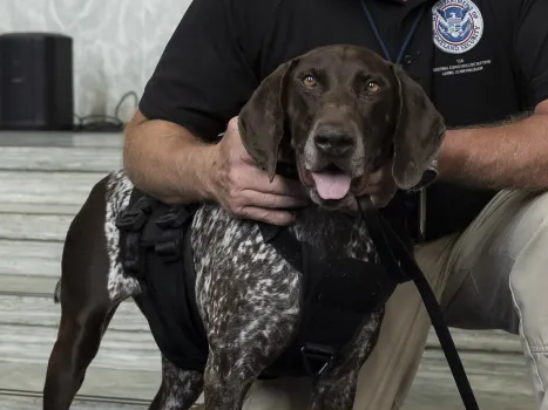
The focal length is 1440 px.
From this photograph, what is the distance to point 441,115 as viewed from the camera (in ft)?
6.51

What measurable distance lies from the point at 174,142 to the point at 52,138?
9.39 feet

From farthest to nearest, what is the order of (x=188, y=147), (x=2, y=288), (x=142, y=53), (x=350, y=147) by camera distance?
(x=142, y=53), (x=2, y=288), (x=188, y=147), (x=350, y=147)

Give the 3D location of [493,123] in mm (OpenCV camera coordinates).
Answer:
(321, -119, 2088)

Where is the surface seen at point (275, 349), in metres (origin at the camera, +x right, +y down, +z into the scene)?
(0.00, 0.20, 1.95)

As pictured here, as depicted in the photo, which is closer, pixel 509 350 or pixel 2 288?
pixel 509 350

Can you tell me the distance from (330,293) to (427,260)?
334mm

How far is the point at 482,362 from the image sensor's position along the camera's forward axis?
279 centimetres

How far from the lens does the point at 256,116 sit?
1806 millimetres

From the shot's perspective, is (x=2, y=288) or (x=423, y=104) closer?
(x=423, y=104)

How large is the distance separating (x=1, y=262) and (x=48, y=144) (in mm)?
855

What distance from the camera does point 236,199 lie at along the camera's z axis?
1.90 meters

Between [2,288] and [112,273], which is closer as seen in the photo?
[112,273]

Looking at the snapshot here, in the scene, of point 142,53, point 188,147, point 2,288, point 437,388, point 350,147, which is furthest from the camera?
point 142,53

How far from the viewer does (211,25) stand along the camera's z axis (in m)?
2.15

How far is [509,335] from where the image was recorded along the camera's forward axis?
9.10ft

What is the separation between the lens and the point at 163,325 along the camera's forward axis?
85.2 inches

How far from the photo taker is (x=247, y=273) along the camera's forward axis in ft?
6.36

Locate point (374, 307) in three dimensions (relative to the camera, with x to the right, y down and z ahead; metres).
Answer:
(0.14, 0.14, 1.96)

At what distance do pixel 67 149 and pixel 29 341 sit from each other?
3.26 feet

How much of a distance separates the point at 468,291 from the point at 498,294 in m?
0.08

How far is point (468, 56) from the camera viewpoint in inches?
82.5

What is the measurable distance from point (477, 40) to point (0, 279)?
1788 mm
